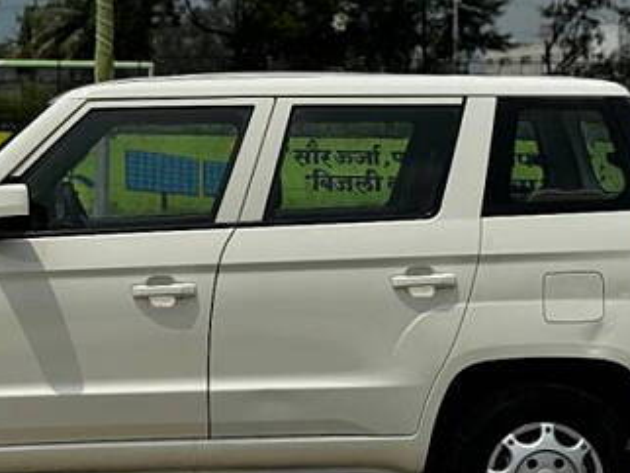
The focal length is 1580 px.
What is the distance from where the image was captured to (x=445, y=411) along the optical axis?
5834mm

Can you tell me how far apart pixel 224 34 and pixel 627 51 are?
1498 centimetres

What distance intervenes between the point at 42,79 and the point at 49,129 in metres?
31.4

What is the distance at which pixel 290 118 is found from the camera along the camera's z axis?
585 centimetres

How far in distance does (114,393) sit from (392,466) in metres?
1.05

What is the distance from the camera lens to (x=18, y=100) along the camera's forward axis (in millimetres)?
31793

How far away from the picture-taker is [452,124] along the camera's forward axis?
19.4ft

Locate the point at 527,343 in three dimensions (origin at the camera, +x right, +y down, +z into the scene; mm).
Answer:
(762, 383, 5736)

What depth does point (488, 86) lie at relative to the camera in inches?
235

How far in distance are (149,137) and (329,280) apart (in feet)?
2.84

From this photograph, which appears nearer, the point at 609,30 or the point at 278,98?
the point at 278,98

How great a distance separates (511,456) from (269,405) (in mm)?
901

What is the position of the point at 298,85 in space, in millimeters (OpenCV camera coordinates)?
(-62, -566, 5876)

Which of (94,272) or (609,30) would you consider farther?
(609,30)

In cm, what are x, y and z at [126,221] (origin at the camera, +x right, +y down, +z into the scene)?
(-69, -5, 572)

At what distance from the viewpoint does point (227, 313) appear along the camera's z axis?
5.64m

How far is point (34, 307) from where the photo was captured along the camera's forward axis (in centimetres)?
559

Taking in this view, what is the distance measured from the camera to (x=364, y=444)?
5.75 meters

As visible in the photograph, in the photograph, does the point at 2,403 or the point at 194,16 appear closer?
the point at 2,403

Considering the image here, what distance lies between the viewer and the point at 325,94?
5.86 metres

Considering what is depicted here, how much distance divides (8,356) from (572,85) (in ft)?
7.67
